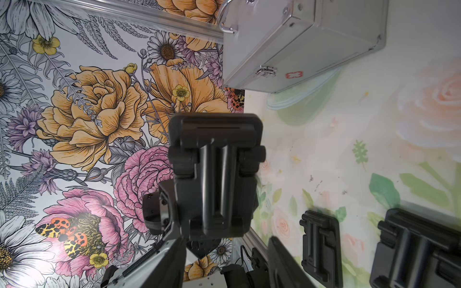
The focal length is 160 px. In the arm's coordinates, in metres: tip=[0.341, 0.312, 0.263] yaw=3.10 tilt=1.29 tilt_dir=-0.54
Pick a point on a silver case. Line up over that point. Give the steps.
Silver case: pixel (285, 39)
Spot straight below the gripper: (451, 205)
Error right in the picture ≈ -0.087 m
Error up in the picture ≈ 0.191 m
Picture right, in the arm's axes = (cos(yaw), sin(yaw)) = (cos(3.10), sin(3.10)) = (-0.999, 0.042)
Picture up, in the arm's axes = (-sin(yaw), cos(yaw)) = (-0.042, -0.999)
Move = error right · picture right + error up · picture up = -0.087 · (-0.999, 0.042) + 0.191 · (-0.042, -0.999) = (0.079, -0.194) m
New position = tip + move = (0.341, 0.312) + (0.079, -0.194) = (0.420, 0.118) m
Length of the move = √(0.079² + (-0.194)²) = 0.209 m
Lined up before the move (within 0.02 m)? 0.209 ≥ 0.02, so no
